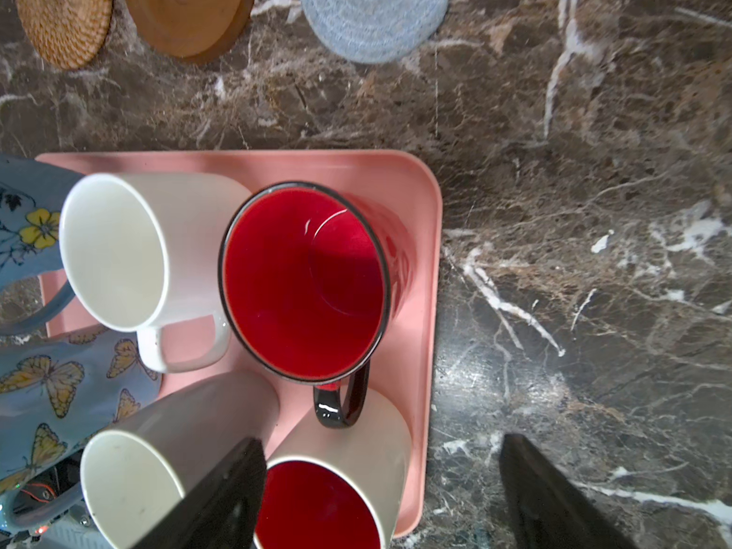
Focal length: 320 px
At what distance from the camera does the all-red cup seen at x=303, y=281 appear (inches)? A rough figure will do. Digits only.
9
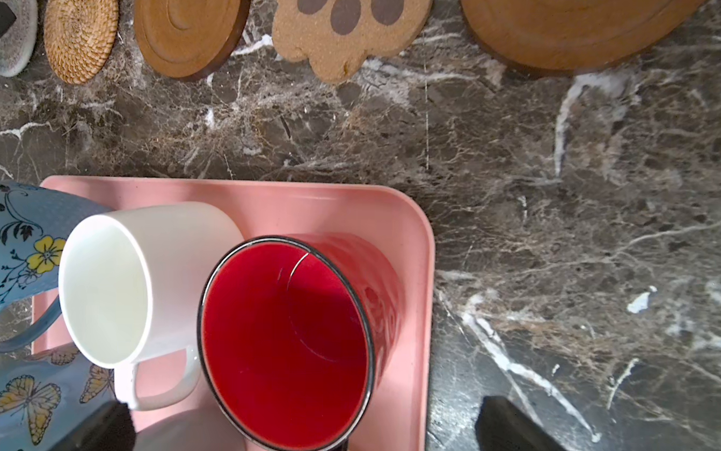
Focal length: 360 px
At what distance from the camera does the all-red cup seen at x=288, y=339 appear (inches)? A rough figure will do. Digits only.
9
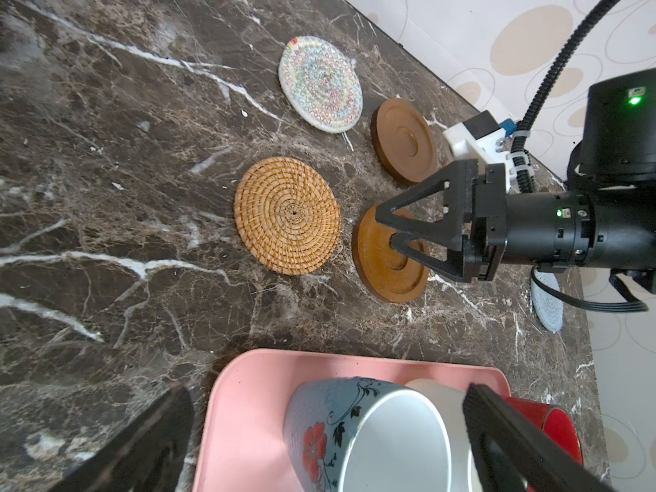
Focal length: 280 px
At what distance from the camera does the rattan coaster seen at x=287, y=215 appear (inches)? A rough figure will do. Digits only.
10
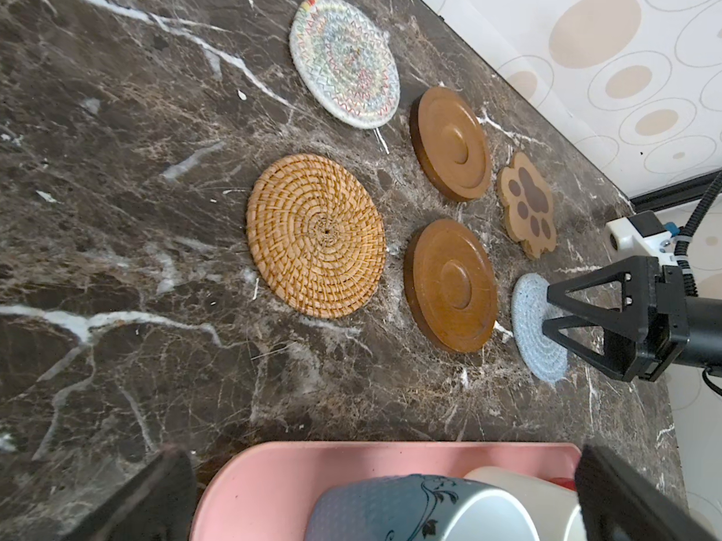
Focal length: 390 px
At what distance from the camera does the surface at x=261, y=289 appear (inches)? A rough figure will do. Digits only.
9
